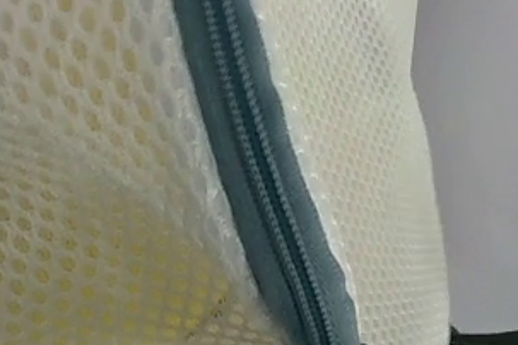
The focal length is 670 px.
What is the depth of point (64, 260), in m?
0.136
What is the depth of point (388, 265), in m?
0.171
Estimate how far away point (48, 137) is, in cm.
12.2
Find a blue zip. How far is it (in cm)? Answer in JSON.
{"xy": [294, 268], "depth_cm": 11.6}
